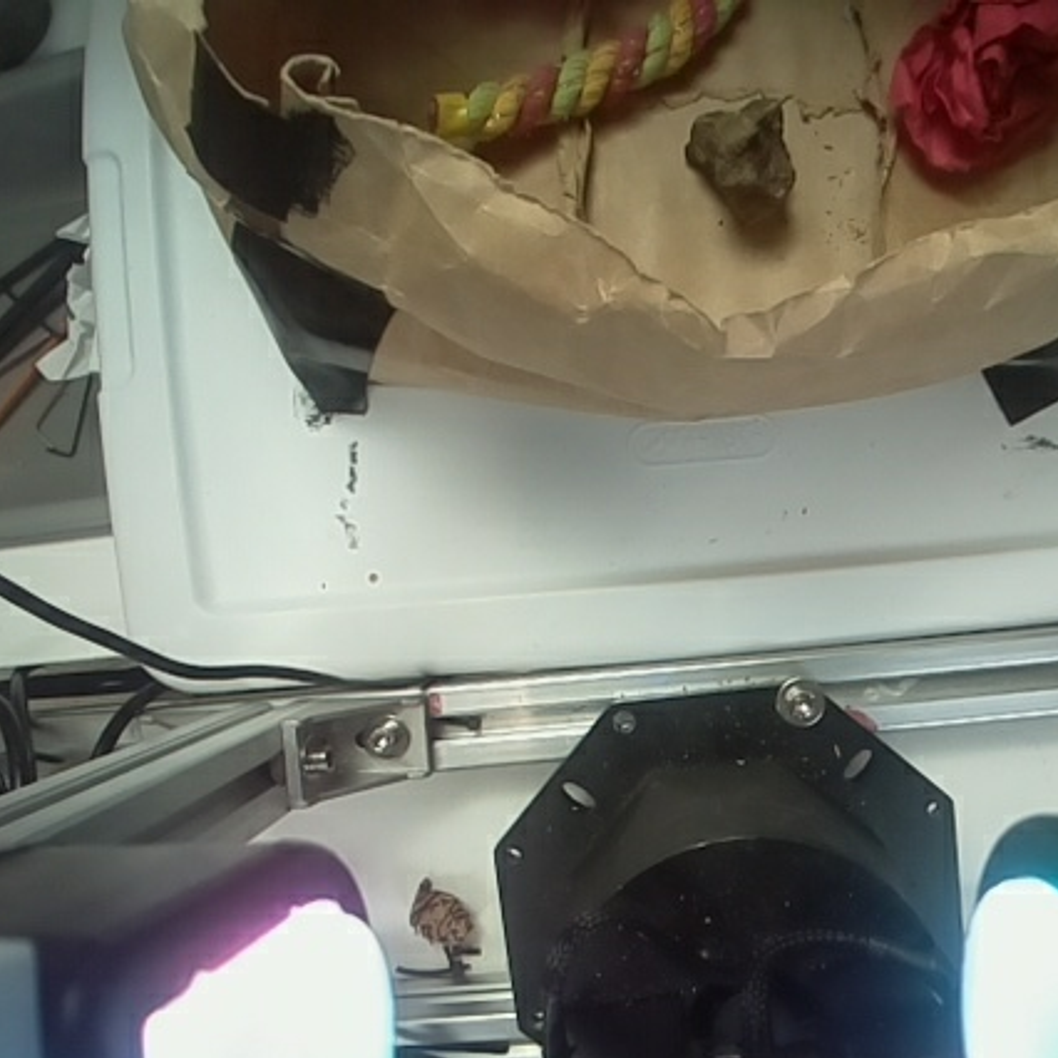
[request] What would you say the width of the rock near [746, 150] is? Roughly is fine.
[reply] Somewhere near 3 cm.
